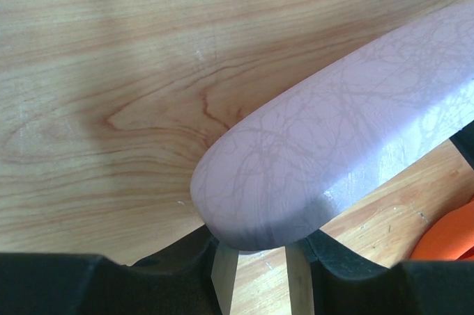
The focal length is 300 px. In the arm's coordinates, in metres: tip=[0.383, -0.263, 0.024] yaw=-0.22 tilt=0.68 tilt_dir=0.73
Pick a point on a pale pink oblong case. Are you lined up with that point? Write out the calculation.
Pale pink oblong case: at (328, 140)
Going straight down, the gripper lands at: (247, 196)
Error right in the picture ≈ 0.000 m
Error up in the picture ≈ 0.046 m
Picture right, in the arm's axes = (cos(yaw), sin(yaw)) = (cos(-0.22), sin(-0.22)) = (0.976, -0.218)
Picture up, in the arm's axes = (-sin(yaw), cos(yaw)) = (0.218, 0.976)
Move = error right · picture right + error up · picture up = 0.000 · (0.976, -0.218) + 0.046 · (0.218, 0.976) = (0.010, 0.045) m
New position = tip + move = (0.383, -0.263) + (0.010, 0.045) = (0.393, -0.218) m
Length of the move = √(0.010² + 0.045²) = 0.046 m
Lined up (within 0.02 m)? 0.046 ≥ 0.02, so no
